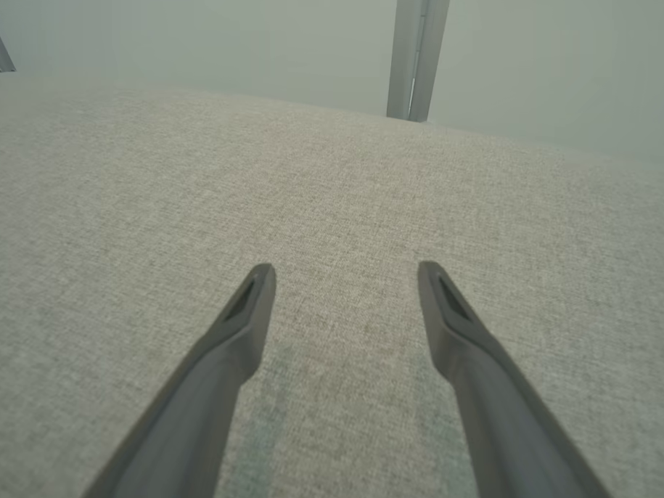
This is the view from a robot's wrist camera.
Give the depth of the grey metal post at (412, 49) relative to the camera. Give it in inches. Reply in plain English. The camera is separated from the grey metal post at (412, 49) by 19.4 in.
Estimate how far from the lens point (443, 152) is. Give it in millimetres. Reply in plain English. Along the camera's viewing axis, point (443, 152) is 238 mm out.
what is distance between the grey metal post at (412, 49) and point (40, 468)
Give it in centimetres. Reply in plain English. The real-world distance between the grey metal post at (412, 49) and point (40, 468) is approximately 55.7 cm.
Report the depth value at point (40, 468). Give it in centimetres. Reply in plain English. Point (40, 468) lies at roughly 10.0 cm from the camera.
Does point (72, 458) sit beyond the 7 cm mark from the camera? yes
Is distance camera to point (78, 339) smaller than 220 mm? yes
